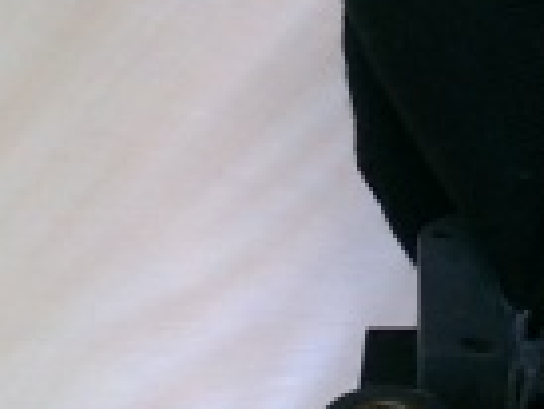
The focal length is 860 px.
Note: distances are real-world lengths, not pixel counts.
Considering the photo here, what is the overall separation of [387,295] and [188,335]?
0.127 ft

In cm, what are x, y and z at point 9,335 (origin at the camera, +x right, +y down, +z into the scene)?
(-5.1, 2.6, 18.1)

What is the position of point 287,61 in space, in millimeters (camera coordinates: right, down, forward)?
(4, -29, 182)

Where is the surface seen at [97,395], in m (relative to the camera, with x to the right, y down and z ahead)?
(-0.032, 0.036, 0.168)

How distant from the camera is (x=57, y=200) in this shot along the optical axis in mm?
189

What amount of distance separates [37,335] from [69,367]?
0.01m

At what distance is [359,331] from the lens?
153 mm

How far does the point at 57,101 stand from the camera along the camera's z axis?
20.0 cm

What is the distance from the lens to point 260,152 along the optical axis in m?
0.17

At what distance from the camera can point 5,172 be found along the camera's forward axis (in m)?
0.20

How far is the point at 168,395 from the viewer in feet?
0.53

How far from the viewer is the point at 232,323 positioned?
0.535 feet

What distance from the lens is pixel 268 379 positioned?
0.512 feet

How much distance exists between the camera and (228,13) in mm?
192

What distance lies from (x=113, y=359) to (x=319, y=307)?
4.2 cm
